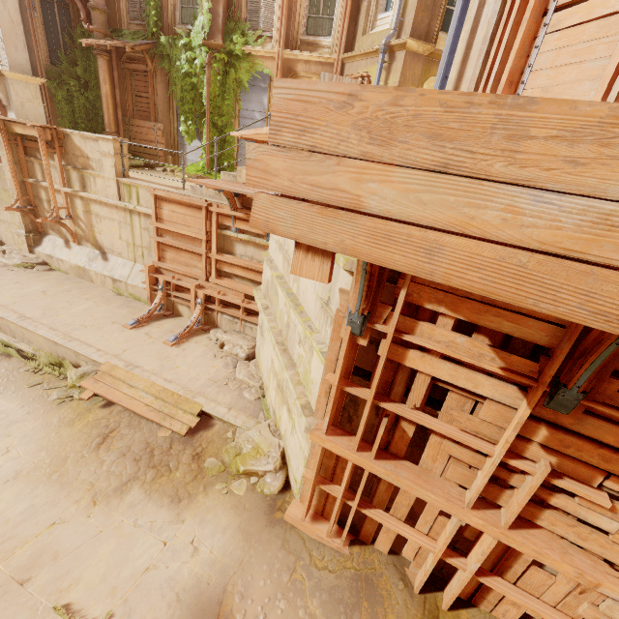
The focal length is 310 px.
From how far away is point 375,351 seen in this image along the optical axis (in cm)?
334

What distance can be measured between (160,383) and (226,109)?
35.7 feet

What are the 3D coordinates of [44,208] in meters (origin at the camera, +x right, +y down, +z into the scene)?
(-9.22, -3.51, 10.75)

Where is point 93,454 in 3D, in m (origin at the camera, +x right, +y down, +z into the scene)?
(-3.81, 2.55, 5.46)

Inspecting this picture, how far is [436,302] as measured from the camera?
259 centimetres

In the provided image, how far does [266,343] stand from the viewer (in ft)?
22.3

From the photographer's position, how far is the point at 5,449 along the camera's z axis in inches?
222

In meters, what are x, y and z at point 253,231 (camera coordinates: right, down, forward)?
(-1.41, -1.98, 7.86)

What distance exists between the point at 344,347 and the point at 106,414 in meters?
5.89

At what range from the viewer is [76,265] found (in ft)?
34.6

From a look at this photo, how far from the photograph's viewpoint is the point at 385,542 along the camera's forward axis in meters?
3.98

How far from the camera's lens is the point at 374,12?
9.80 meters

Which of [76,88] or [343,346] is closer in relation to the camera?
[343,346]

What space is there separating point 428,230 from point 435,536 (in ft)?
12.9

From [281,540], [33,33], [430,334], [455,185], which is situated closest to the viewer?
[455,185]

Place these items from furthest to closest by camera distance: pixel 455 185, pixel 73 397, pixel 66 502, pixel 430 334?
pixel 73 397, pixel 66 502, pixel 430 334, pixel 455 185

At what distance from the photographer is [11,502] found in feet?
15.3

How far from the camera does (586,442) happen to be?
242 cm

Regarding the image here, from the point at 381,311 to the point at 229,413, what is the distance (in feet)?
15.4

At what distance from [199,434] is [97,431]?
195cm

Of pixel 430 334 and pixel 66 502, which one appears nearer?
pixel 430 334

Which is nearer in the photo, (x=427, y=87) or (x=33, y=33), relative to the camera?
(x=427, y=87)

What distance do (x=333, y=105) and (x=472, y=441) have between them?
293 centimetres
